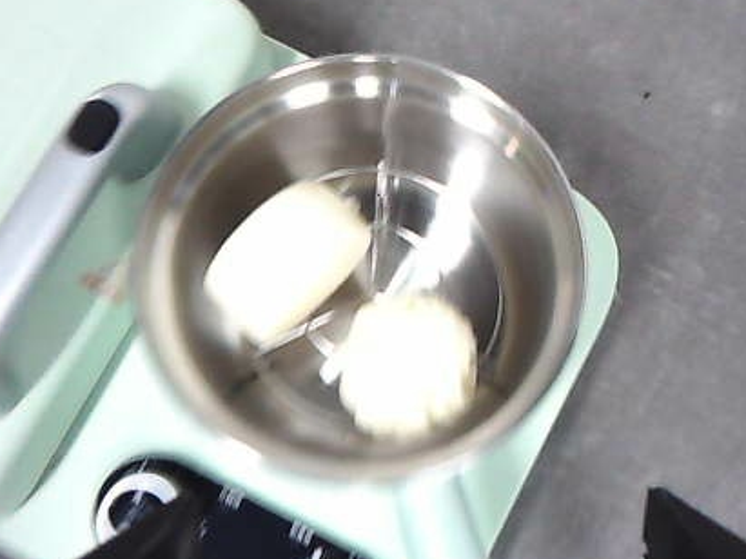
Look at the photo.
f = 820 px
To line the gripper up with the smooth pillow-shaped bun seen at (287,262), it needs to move 2 inches to the left.
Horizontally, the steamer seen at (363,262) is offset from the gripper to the left.
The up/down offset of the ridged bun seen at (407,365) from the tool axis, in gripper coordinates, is 2 inches down.
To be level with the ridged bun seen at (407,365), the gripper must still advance 7 inches.
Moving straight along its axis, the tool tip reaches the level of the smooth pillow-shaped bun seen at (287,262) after 7 inches.
